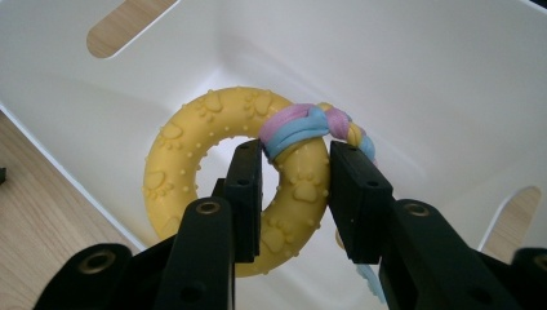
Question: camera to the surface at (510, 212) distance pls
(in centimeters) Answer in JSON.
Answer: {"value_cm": 24.2}

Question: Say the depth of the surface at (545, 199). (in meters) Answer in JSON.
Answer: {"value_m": 0.246}

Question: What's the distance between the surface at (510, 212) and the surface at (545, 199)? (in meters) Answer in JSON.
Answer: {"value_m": 0.035}

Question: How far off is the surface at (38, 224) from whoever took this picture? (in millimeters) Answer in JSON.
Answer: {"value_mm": 239}

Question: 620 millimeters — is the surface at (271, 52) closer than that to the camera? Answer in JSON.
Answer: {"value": true}

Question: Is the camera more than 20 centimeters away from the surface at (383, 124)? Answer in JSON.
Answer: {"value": true}

